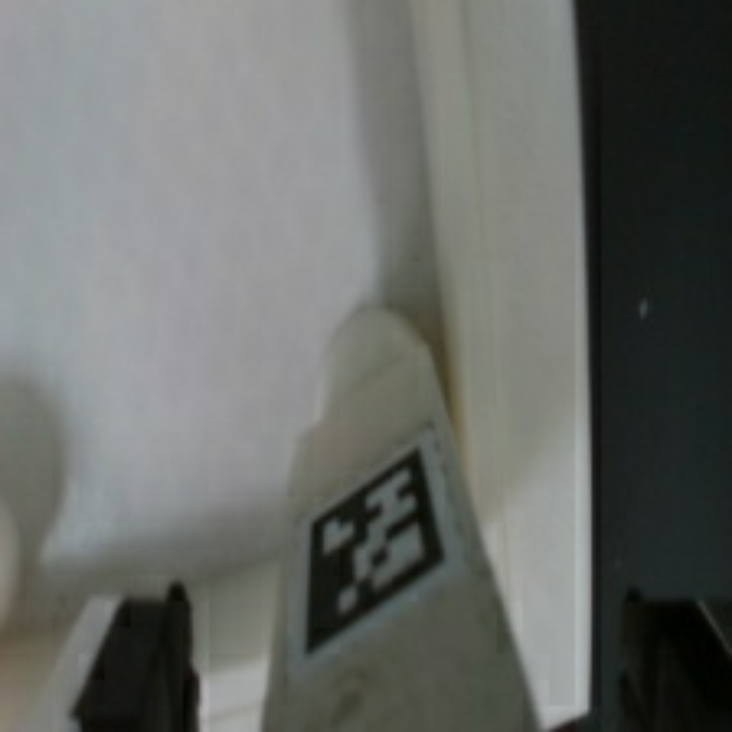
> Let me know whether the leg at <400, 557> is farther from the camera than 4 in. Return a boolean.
false
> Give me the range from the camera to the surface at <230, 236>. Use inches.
5.1 in.
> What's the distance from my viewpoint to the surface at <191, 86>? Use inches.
4.8 in.
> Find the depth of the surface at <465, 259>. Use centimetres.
Around 10.7 cm.
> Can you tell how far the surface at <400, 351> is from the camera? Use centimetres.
12.6 cm.
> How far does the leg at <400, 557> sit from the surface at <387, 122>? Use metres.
I get 0.072 m.
